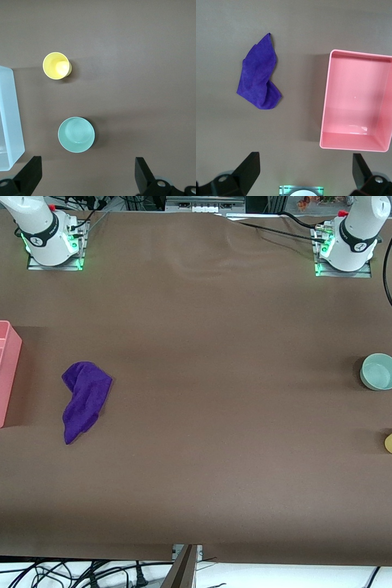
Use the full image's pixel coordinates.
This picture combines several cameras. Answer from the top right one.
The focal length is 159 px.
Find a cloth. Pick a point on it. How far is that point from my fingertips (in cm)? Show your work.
Where the fingertips would meet: pixel (307, 156), depth ≈ 16.4 cm
Cloth: pixel (259, 79), depth ≈ 54.3 cm
Ahead = object depth - fingertip depth = 54.3 - 16.4 = 37.9 cm
Right of the fingertips ≈ -19.2 cm
Down from the fingertips ≈ -12.5 cm
Straight-line distance = √(ahead² + right² + down²) = √(37.9² + (-19.2)² + (-12.5)²) = 44.3 cm
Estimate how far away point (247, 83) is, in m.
0.55
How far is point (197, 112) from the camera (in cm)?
58.4
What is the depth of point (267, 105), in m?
0.58
